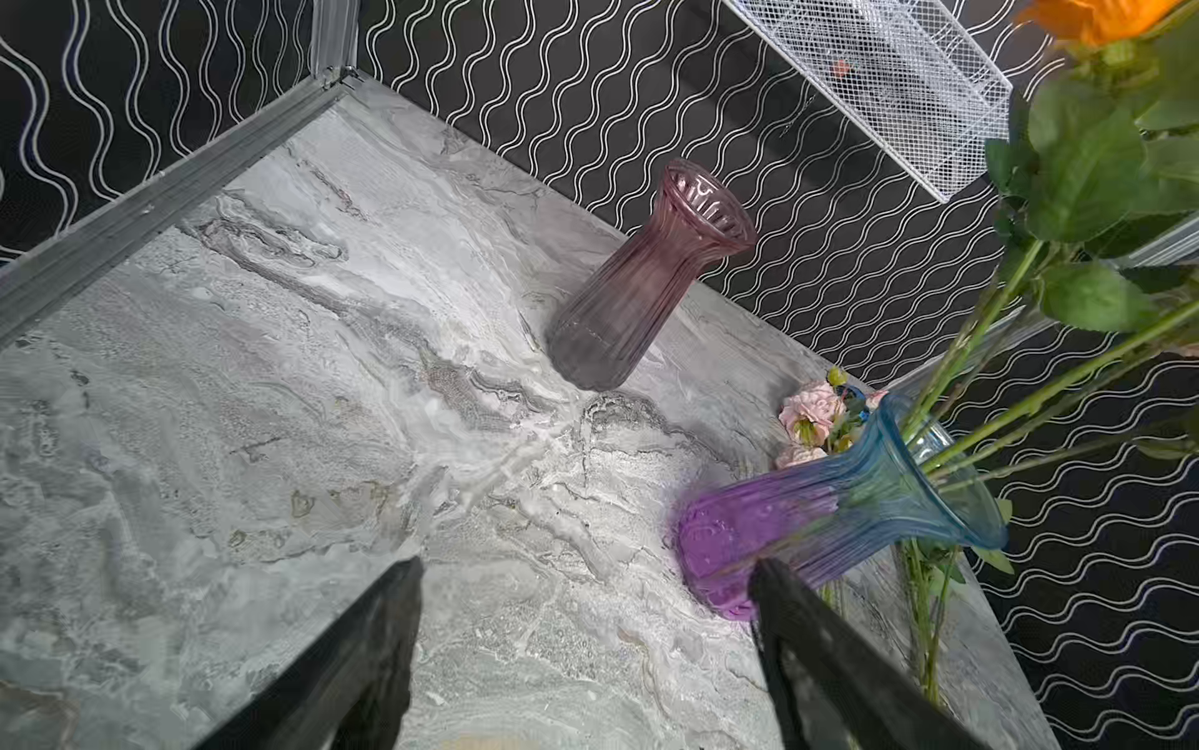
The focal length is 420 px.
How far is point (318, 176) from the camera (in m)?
0.43
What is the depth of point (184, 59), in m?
0.36
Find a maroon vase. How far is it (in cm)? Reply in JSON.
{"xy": [606, 326], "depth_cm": 40.0}
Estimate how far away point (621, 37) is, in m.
0.57
